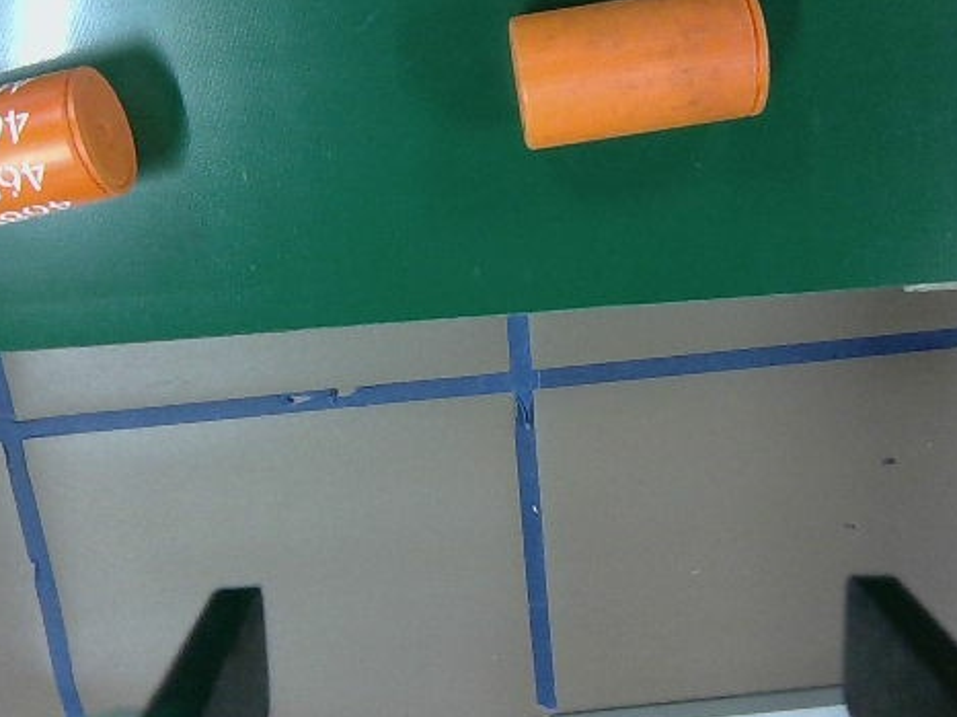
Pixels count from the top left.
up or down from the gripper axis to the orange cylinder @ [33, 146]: Up.
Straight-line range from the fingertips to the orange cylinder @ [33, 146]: 24.3 cm.
